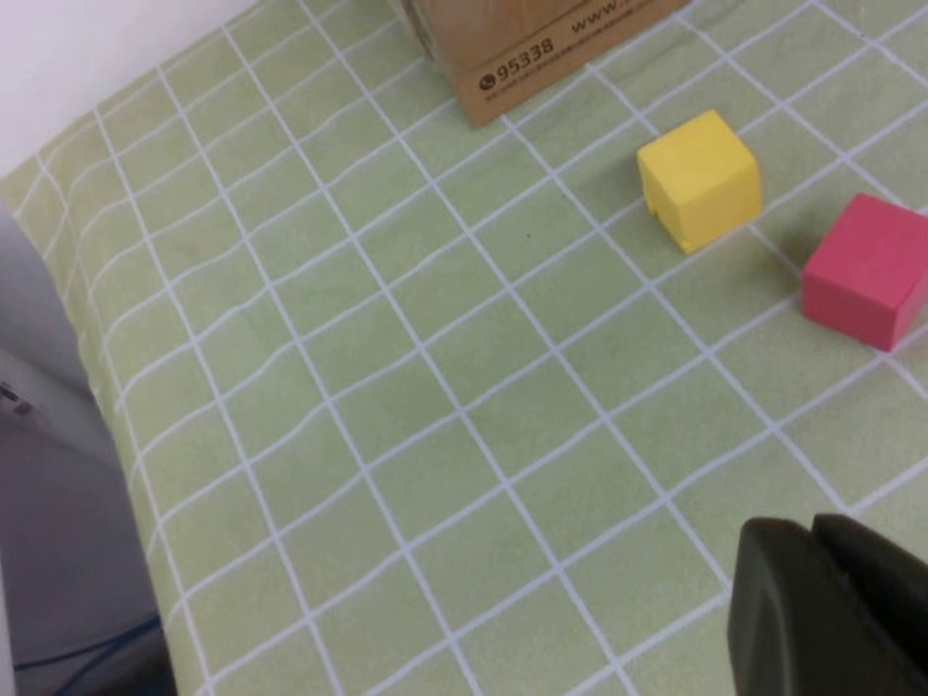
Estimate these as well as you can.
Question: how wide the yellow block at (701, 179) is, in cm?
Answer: Approx. 5 cm.

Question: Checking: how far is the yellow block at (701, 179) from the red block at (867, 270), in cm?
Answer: Approx. 7 cm.

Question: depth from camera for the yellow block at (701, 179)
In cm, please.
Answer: Approx. 34 cm.

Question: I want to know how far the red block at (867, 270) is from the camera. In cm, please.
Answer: Approx. 30 cm.

